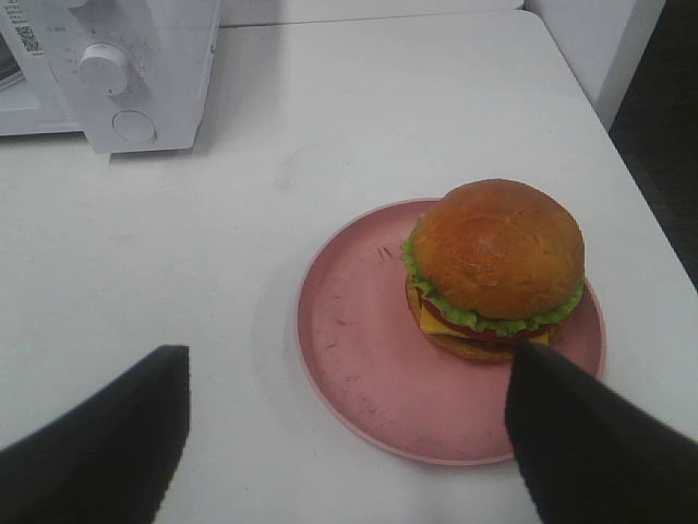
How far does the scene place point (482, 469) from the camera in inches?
13.11

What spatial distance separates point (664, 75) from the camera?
70.42 inches

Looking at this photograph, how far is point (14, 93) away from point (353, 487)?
1.386 ft

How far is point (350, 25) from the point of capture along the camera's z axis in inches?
26.83

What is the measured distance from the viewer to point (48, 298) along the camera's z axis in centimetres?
42.8

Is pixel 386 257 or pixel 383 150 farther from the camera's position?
pixel 383 150

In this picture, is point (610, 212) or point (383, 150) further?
point (383, 150)

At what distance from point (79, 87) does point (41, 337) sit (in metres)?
0.21

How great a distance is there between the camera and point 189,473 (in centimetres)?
33.9

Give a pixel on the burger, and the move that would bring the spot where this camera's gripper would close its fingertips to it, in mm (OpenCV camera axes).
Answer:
[496, 268], offset (87, -15, 199)

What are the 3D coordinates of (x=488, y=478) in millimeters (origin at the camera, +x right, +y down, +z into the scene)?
(84, 143, 330)

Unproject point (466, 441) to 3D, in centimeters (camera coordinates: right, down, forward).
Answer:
(7.3, 12.5, 34.0)

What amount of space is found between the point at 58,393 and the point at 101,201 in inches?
7.34

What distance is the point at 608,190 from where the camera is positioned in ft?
1.59

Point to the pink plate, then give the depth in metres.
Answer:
(360, 348), 0.382 metres

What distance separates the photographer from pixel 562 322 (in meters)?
0.35

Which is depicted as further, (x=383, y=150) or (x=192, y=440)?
(x=383, y=150)

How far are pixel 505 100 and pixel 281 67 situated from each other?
25.3 cm

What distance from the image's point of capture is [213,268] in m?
0.44
